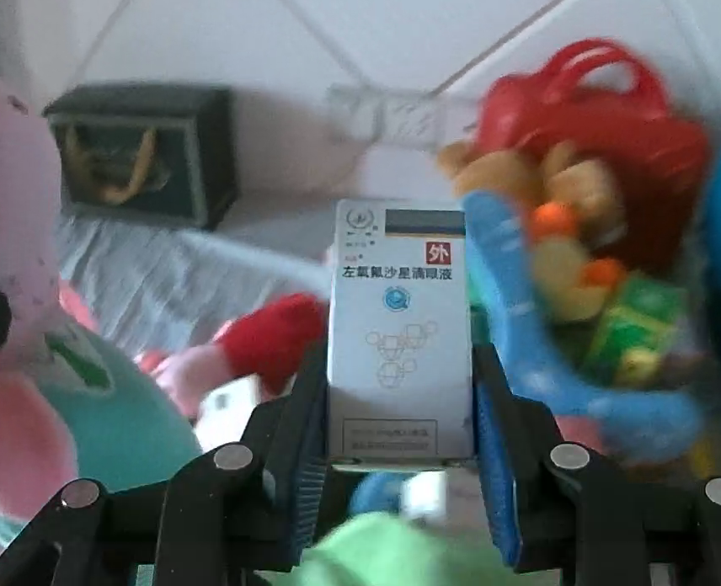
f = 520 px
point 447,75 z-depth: 64.9 centimetres.
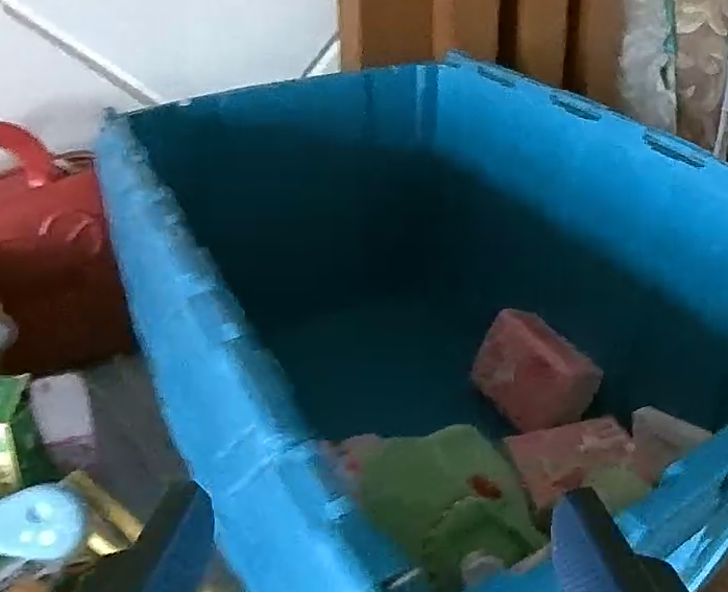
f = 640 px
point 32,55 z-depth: 65.9 centimetres.
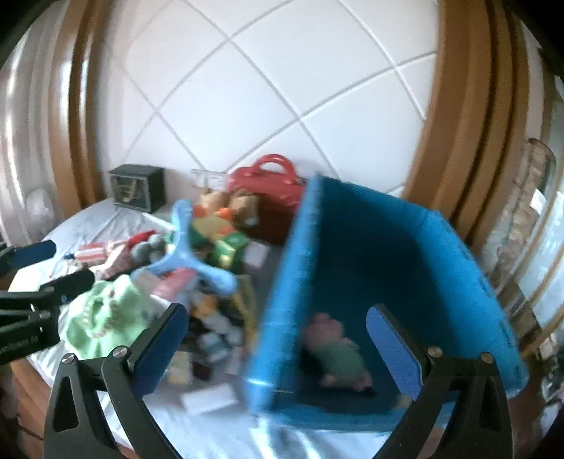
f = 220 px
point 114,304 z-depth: 30.9 centimetres.
